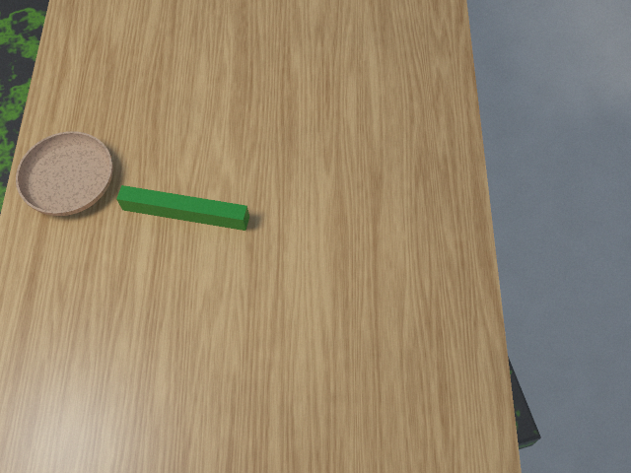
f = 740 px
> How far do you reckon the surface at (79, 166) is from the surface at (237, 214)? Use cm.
13.7
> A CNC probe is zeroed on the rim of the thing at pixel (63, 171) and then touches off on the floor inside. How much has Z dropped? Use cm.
1.0
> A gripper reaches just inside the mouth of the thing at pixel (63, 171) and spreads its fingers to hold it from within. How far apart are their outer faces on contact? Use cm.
6.9
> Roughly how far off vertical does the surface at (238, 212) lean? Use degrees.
90
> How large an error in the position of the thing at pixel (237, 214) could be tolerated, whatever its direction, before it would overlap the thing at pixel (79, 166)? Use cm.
1.3
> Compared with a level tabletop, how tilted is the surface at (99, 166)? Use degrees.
0
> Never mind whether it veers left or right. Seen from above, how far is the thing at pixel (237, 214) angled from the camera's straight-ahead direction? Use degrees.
75
